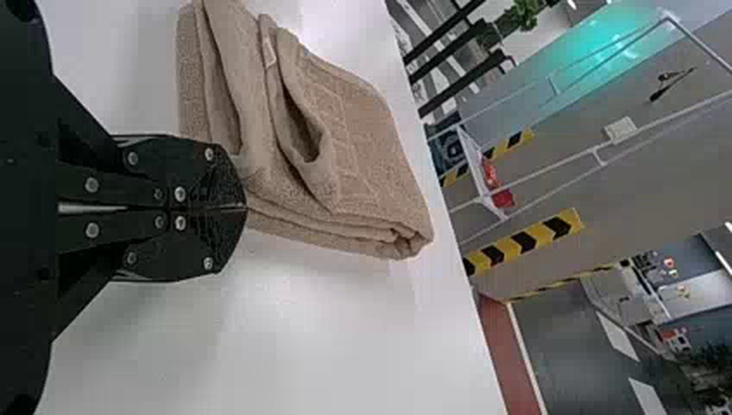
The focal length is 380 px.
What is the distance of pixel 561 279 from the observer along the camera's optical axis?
250.9 centimetres

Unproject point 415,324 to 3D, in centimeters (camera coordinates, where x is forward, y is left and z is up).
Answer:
(32.6, -3.8, -10.3)

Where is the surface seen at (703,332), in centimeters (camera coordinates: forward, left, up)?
(1098.7, -979.9, -374.7)

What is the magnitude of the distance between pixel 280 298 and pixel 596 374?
496.0 cm

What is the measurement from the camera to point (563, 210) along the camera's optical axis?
1.970 metres

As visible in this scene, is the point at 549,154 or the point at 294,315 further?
the point at 549,154

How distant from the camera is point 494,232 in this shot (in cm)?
217.0

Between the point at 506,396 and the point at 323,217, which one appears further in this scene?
the point at 506,396

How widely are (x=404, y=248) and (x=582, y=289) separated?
258.08 inches

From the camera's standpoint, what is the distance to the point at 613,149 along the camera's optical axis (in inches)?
74.40

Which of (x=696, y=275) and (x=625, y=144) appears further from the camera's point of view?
(x=696, y=275)

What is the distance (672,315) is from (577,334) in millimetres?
9498

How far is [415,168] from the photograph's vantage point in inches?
19.28

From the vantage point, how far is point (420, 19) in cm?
578.9

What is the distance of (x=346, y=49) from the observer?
0.511 m

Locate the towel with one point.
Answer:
[363, 147]

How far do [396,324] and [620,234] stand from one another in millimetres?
2232

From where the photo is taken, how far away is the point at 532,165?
2.193 metres
